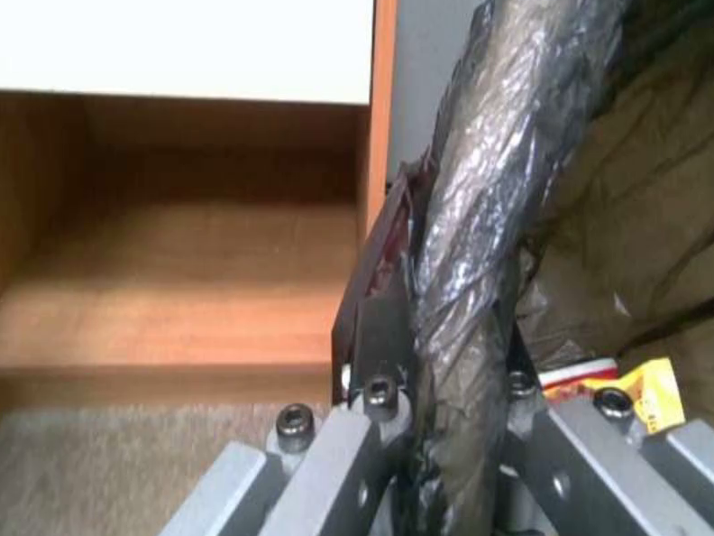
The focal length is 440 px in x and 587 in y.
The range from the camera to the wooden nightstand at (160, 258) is 52.5 centimeters.
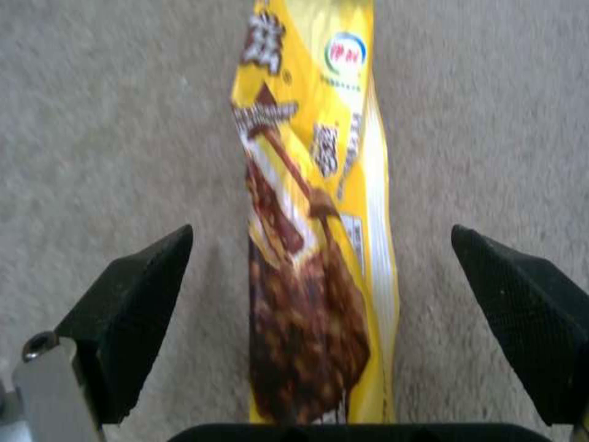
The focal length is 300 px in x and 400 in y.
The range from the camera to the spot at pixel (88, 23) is 14.8 centimeters.
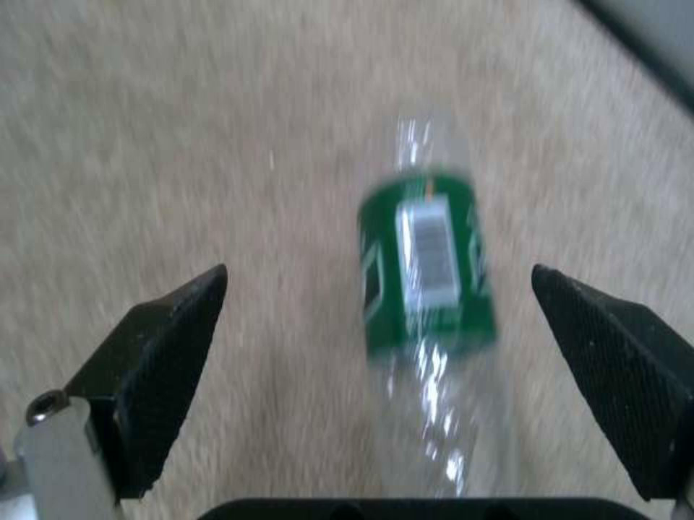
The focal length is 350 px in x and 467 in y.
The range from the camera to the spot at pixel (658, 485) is 7.3 centimeters.
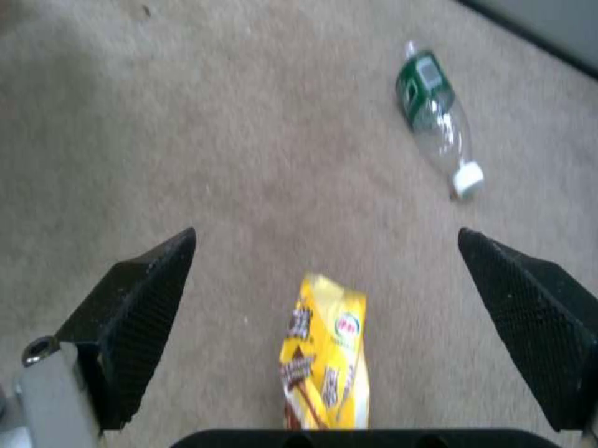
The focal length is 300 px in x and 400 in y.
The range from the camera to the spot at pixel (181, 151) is 30.2 centimeters.
